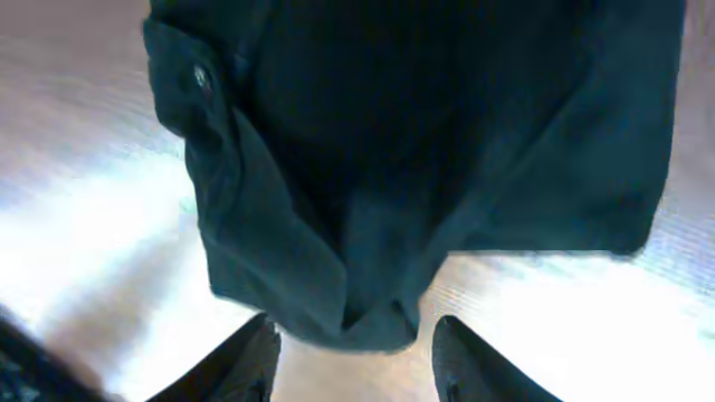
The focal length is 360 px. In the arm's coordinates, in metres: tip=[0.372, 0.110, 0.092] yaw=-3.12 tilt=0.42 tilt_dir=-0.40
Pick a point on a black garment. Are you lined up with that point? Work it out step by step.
Black garment: pixel (416, 128)
Where the gripper would land: (422, 232)
Offset right in the picture ≈ -0.007 m
Offset up in the picture ≈ 0.046 m
Picture right, in the arm's axes = (cos(yaw), sin(yaw)) = (cos(-3.12), sin(-3.12)) = (-1.000, -0.022)
Picture up, in the arm's axes = (-sin(yaw), cos(yaw)) = (0.022, -1.000)
Move = offset right * picture right + offset up * picture up = -0.007 * (-1.000, -0.022) + 0.046 * (0.022, -1.000) = (0.008, -0.046) m
New position = tip + move = (0.372, 0.110) + (0.008, -0.046) = (0.380, 0.064) m
Length of the move = sqrt(0.008^2 + (-0.046)^2) = 0.047 m
Lined up (within 0.02 m)? 0.047 >= 0.02, so no
